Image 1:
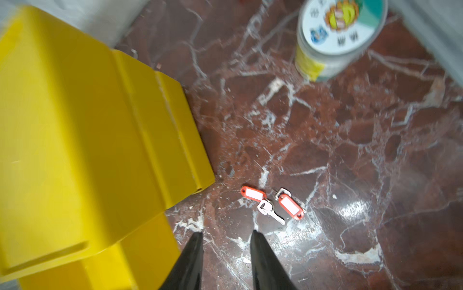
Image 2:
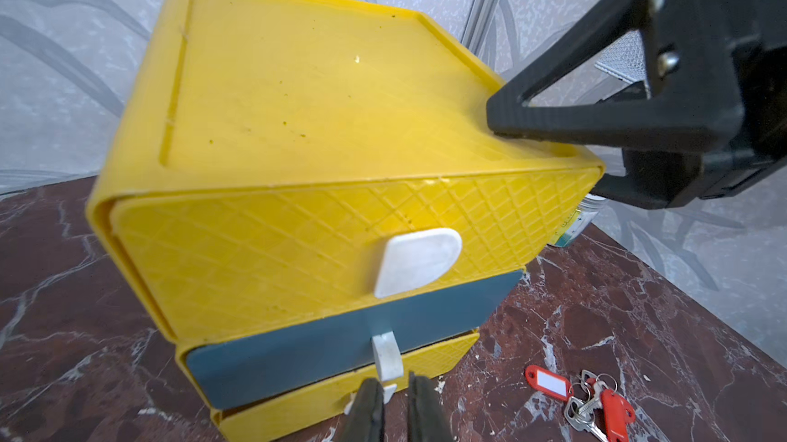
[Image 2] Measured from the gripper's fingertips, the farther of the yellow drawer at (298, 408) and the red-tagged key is the red-tagged key.
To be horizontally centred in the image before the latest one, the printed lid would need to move left.
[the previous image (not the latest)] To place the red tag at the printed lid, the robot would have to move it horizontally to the right in the image.
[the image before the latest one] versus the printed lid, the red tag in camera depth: farther
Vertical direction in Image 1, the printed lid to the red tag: down.
